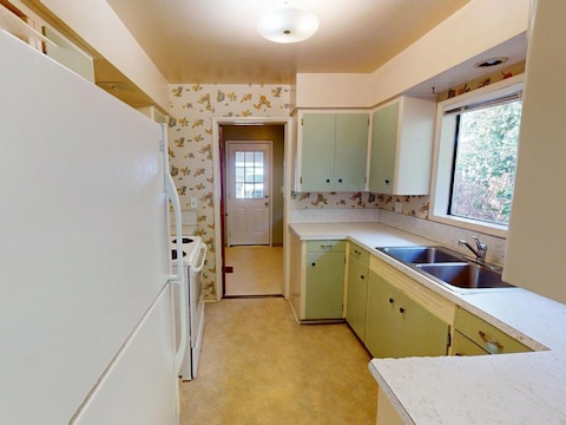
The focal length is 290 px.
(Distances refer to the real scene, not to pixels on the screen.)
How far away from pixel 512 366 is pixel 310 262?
1.82m

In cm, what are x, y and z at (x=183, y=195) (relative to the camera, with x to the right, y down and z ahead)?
(-112, -19, 308)

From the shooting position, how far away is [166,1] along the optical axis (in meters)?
1.55

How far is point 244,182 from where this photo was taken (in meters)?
5.70

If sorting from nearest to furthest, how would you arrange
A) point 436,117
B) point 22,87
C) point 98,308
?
point 22,87, point 98,308, point 436,117

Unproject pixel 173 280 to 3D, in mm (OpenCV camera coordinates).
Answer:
(-467, 287, 1176)

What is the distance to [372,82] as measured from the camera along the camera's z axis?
2866 mm

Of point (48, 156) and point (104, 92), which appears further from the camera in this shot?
point (104, 92)

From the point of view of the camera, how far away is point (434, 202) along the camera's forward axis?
253cm

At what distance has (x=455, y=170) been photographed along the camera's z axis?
2.48m

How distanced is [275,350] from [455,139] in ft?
7.33

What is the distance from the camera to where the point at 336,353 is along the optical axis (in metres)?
2.41

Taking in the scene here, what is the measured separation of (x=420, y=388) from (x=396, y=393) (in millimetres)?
71

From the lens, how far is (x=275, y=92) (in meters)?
3.12

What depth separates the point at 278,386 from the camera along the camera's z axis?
200cm

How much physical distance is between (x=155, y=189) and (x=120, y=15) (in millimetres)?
1355

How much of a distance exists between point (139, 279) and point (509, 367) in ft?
3.70

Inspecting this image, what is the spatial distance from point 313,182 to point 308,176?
3.0 inches

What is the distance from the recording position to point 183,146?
303 centimetres

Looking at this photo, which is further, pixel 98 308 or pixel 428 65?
pixel 428 65

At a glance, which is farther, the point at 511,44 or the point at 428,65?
the point at 428,65

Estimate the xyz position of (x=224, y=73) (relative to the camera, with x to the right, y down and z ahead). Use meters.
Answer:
(-0.58, -1.33, 2.73)

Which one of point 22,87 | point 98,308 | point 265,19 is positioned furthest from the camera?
point 265,19
